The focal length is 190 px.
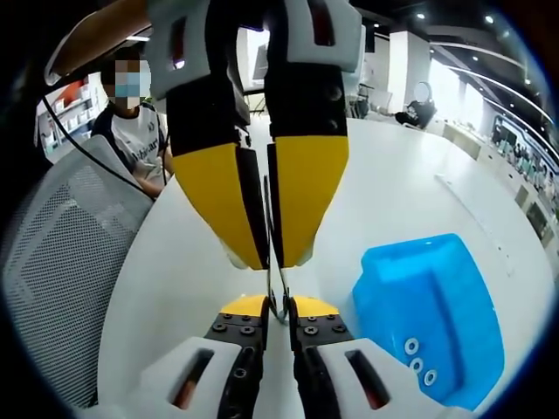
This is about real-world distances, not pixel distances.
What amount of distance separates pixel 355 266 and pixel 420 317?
0.289 feet

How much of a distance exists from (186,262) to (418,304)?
9.33 inches

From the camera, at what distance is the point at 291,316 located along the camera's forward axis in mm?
87

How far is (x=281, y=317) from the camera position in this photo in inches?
5.08

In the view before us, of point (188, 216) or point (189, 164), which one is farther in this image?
point (188, 216)

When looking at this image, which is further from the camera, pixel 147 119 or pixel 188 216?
pixel 147 119

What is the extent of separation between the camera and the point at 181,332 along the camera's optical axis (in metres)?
0.116

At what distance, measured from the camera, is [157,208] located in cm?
23.9

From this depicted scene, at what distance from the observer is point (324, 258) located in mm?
175

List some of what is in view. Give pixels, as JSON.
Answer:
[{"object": "thin tweezers", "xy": [283, 283]}]

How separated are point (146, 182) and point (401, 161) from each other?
2.672 feet

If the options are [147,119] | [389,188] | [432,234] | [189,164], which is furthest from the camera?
[147,119]

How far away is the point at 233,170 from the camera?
0.160 feet

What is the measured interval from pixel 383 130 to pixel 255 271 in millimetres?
658

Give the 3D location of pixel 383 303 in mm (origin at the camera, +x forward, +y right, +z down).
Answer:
(89, 61, 54)

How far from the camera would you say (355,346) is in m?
0.053

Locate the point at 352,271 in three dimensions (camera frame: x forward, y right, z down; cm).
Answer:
(16.2, 6.8, 5.6)

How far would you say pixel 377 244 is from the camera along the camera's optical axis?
184 mm
